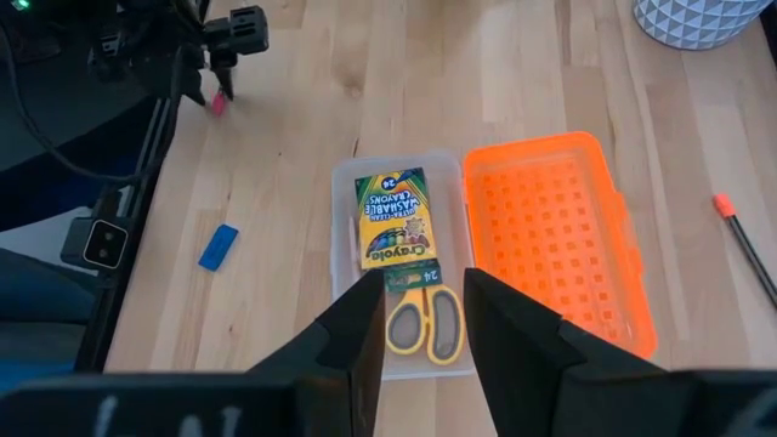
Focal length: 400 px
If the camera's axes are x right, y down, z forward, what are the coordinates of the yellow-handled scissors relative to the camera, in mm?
(37, 95, 372)

